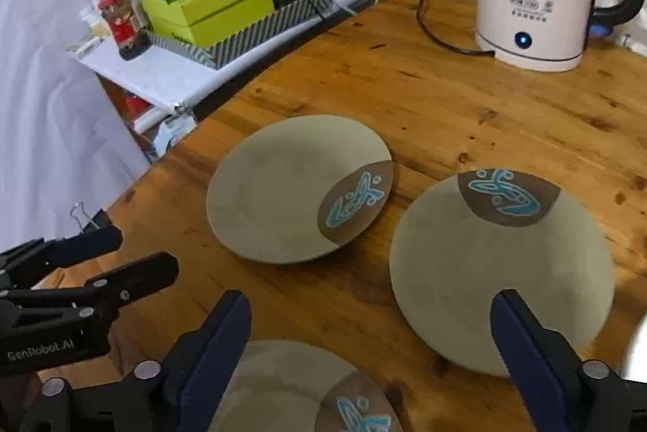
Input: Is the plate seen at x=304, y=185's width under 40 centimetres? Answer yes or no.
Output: Yes
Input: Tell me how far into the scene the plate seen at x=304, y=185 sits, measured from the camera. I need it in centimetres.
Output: 29.0 centimetres
